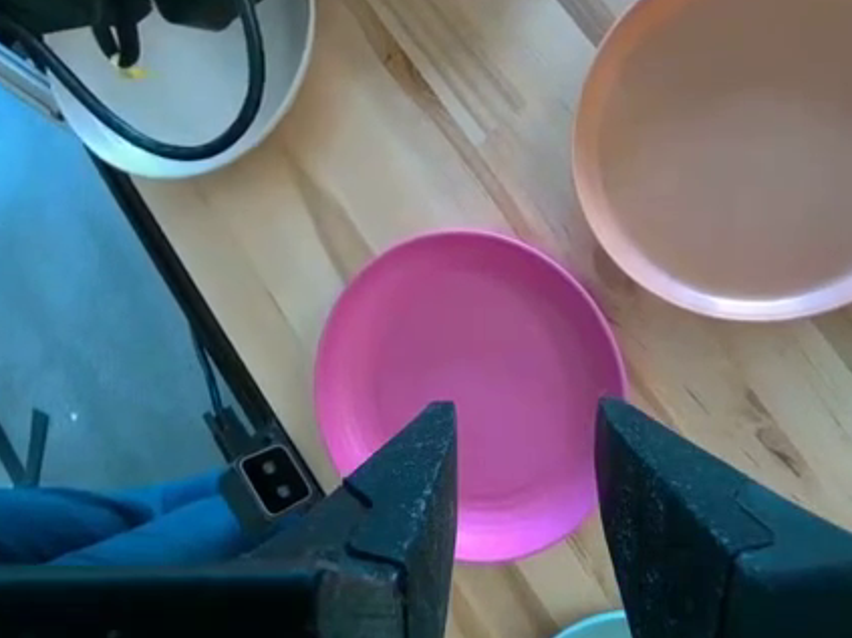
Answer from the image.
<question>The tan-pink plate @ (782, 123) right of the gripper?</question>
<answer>yes</answer>
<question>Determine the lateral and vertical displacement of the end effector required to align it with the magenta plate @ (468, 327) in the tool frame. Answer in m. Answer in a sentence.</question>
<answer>To center the magenta plate @ (468, 327) on the tool axis, the gripper moves 0.009 metres to the left and 0.091 metres down.</answer>
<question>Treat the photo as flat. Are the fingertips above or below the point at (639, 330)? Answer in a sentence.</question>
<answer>In the photo, the fingertips are below the point at (639, 330).</answer>
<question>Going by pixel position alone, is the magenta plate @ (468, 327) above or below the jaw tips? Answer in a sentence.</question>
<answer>The magenta plate @ (468, 327) appears above the jaw tips in the image.</answer>
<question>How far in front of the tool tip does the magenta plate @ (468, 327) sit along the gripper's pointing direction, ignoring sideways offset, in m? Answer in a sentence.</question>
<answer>Along where the gripper points, the separation between its tips and the magenta plate @ (468, 327) is 0.279 metres.</answer>
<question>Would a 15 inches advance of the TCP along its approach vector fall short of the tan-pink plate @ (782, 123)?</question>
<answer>no</answer>
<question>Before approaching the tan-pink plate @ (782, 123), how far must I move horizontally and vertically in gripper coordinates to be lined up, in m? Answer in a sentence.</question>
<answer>To center the tan-pink plate @ (782, 123) on the tool axis, the gripper moves 0.151 metres to the right and 0.032 metres up.</answer>
